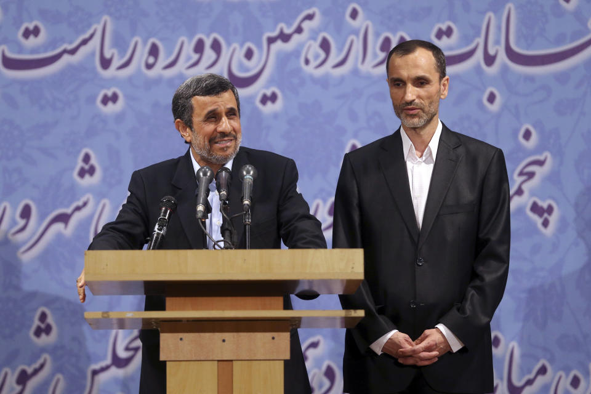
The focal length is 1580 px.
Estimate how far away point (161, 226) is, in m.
4.687
